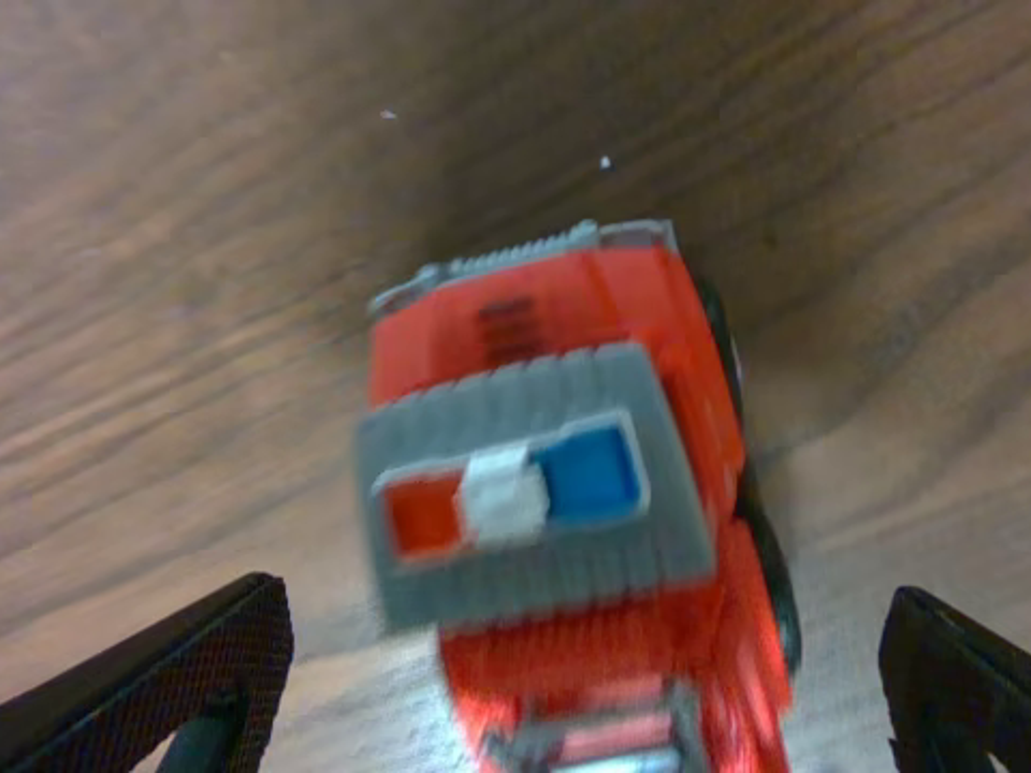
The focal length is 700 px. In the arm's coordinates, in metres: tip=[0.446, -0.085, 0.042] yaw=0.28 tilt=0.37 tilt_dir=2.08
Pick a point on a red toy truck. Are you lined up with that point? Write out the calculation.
Red toy truck: at (553, 505)
Going straight down, the gripper lands at: (574, 639)
Error right in the picture ≈ -0.001 m
Error up in the picture ≈ 0.022 m
Picture right, in the arm's axes = (cos(yaw), sin(yaw)) = (cos(0.28), sin(0.28)) = (0.961, 0.276)
Picture up, in the arm's axes = (-sin(yaw), cos(yaw)) = (-0.276, 0.961)
Move = error right * picture right + error up * picture up = -0.001 * (0.961, 0.276) + 0.022 * (-0.276, 0.961) = (-0.007, 0.021) m
New position = tip + move = (0.446, -0.085) + (-0.007, 0.021) = (0.439, -0.064) m
Length of the move = sqrt((-0.007)^2 + 0.021^2) = 0.022 m
Lined up (within 0.02 m)? 0.022 >= 0.02, so no
